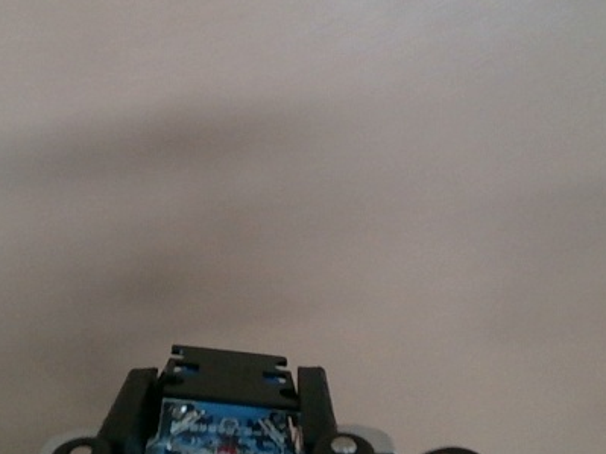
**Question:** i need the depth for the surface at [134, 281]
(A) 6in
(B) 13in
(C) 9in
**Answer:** B

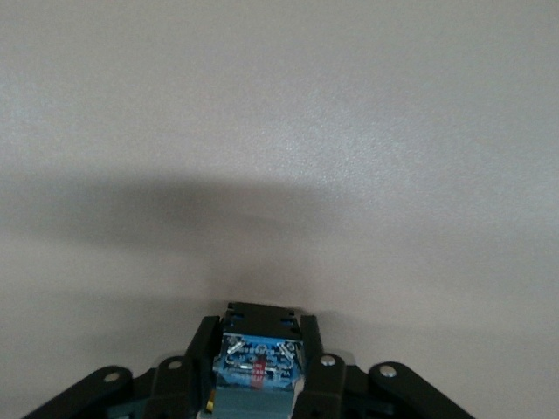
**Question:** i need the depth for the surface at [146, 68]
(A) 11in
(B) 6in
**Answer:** B

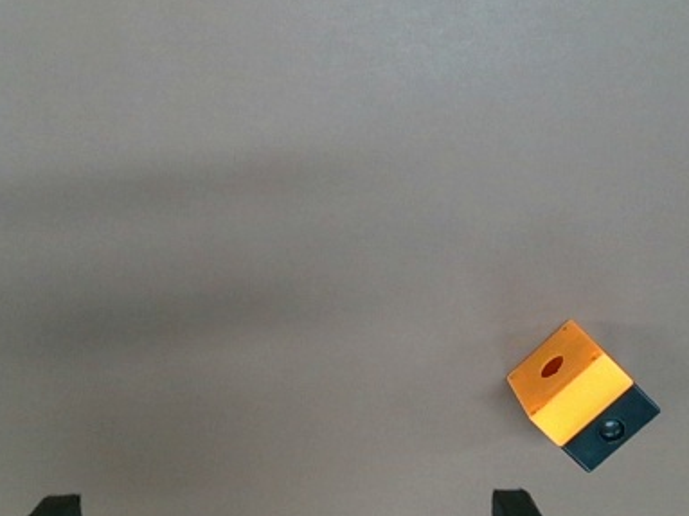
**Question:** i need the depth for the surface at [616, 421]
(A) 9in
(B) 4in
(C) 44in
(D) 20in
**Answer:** D

